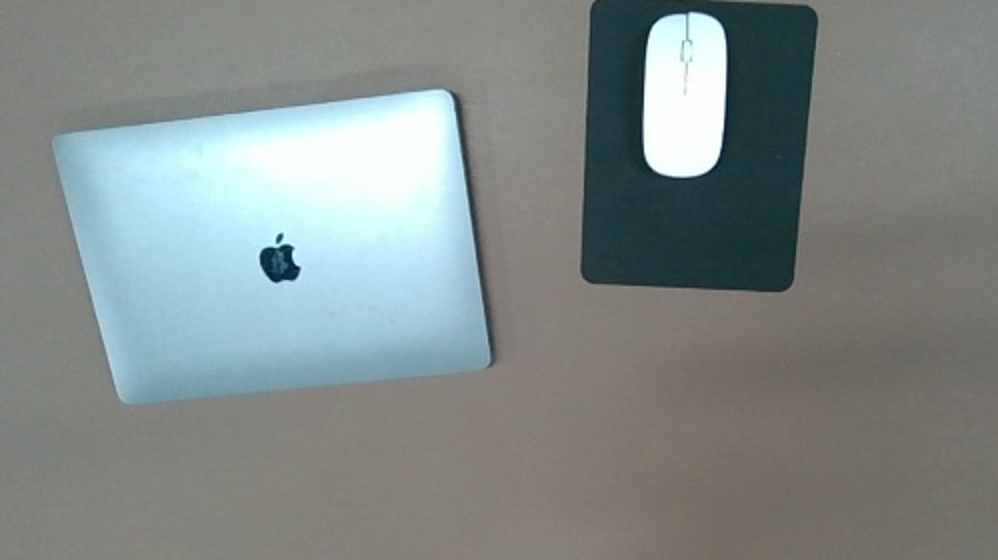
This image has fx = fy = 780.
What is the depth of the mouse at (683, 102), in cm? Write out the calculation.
Real span ≈ 11.3 cm
Edge pixels: (680, 177), (688, 13)
Apparent span = √((688 − 680)² + (177 − 13)²) = 164 px
Depth = focal length × real span / apparent span = 780 × 11.3 / 164 = 53.7 cm
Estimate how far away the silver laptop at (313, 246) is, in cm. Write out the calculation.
Real span ≈ 30.5 cm
Edge pixels: (87, 273), (470, 228)
Apparent span = √((470 − 87)² + (273 − 228)²) = 386 px
Depth = focal length × real span / apparent span = 780 × 30.5 / 386 = 61.6 cm
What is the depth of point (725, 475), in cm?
64.0
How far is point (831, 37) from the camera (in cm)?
56.2
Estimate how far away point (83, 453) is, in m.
0.64
